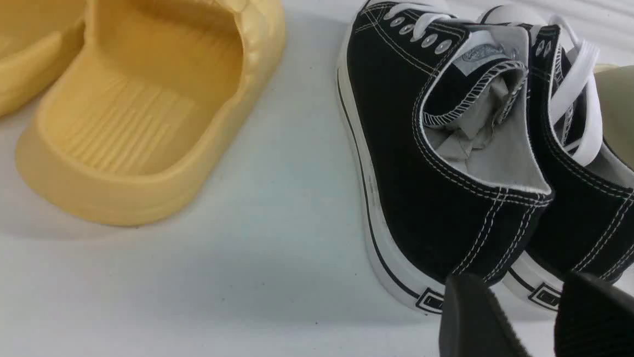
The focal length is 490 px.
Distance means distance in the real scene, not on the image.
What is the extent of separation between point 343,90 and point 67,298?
212 millimetres

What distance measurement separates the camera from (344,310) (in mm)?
226

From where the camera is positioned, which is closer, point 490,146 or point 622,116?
point 490,146

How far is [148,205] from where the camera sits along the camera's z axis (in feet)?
0.72

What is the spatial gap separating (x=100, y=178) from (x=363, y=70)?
0.17 m

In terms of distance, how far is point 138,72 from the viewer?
0.28 meters

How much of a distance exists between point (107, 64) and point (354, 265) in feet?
0.57

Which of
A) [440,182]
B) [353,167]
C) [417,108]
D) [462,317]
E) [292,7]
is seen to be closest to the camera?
[462,317]

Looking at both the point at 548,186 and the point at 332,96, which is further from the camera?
the point at 332,96

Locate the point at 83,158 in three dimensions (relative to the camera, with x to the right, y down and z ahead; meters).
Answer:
(-0.107, -0.009, 0.230)

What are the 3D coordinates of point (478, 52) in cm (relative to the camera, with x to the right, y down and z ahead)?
(8.3, -6.5, 25.6)

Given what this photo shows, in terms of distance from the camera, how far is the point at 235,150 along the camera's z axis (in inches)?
11.04

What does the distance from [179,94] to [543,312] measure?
0.752 ft

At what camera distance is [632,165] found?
32.1 centimetres

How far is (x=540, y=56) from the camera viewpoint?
259 mm

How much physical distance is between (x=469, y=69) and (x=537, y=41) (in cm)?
4.6

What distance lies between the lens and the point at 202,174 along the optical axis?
0.24 m

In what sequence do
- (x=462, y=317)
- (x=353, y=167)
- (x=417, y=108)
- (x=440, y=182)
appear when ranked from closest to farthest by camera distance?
(x=462, y=317), (x=440, y=182), (x=417, y=108), (x=353, y=167)

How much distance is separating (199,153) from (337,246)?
0.08 meters

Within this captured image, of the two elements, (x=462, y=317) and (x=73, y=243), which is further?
(x=73, y=243)

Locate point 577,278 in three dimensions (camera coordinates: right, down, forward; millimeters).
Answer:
(58, 22, 109)

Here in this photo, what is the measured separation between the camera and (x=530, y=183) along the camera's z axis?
222 millimetres

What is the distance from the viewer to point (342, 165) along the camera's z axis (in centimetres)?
29.5
